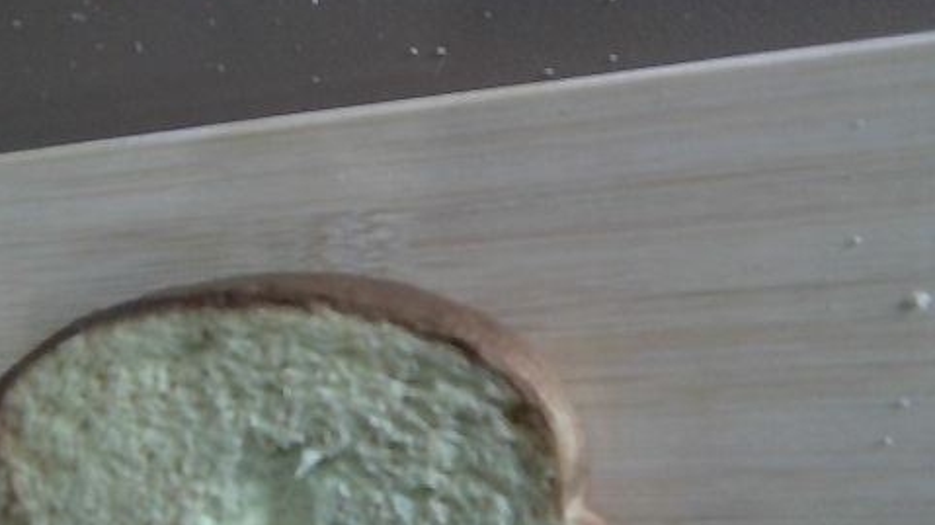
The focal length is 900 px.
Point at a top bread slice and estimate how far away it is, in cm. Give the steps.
Pixel: (293, 508)
Opposite edges: (4, 501), (582, 501)
Size in the image = 582 - 4 = 578 px
Actual size: about 10.1 cm
Depth = focal length * actual size / size in the image = 900 * 10.1 / 578 = 15.7 cm
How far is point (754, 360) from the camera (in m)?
0.147
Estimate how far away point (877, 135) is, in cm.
13.7
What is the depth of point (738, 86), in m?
0.140
